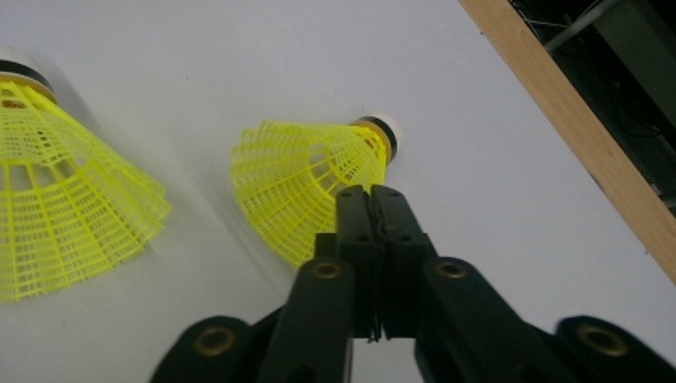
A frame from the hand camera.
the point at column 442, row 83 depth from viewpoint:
220 mm
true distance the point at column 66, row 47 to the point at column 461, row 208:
202 mm
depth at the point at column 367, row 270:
78 mm
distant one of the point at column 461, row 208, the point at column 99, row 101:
the point at column 461, row 208
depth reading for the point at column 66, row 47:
141 mm
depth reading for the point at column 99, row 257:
124 mm
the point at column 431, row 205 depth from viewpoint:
188 mm
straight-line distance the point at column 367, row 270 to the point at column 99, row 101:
132 mm
